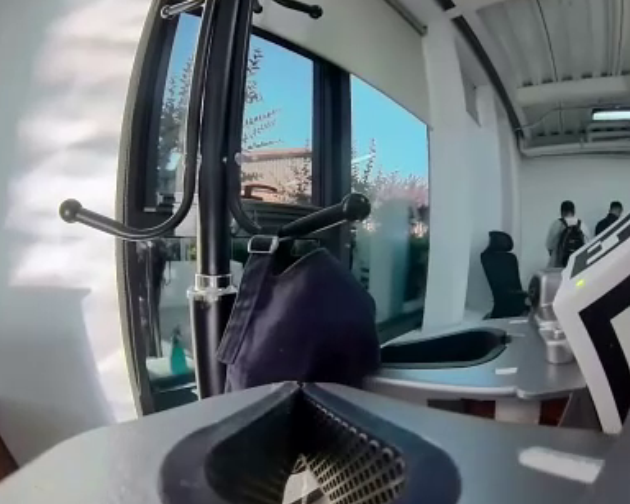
How far is it from the spot at pixel [95, 345] over to the cap at [301, 316]? A rough figure will do. Reply in plain English. -> 41 cm
Distance to the spot at pixel [455, 288] exceeds distance to the cap at [301, 316] by how much? A rough figure will do. Reply in plain English. -> Just about 125 cm.
Give the depth of the spot at pixel [94, 391] relative to the camera. A rough figure will do. Reply in plain English. -> Looks like 30 cm.
How far is the spot at pixel [95, 345] from where the picture was taken? A rough figure will do. Reply in plain English. -> 31 cm, roughly.
Depth reading at the spot at pixel [312, 40]? A rough figure will do. Reply in plain English. -> I'd estimate 79 cm.
closer to camera: the spot at pixel [223, 73] or the spot at pixel [117, 210]? Reply in plain English. -> I'd say the spot at pixel [223, 73].
What's the z-distance of the spot at pixel [399, 183] from the camera? A rough figure will do. Reply in plain English. -> The spot at pixel [399, 183] sits about 139 cm away.
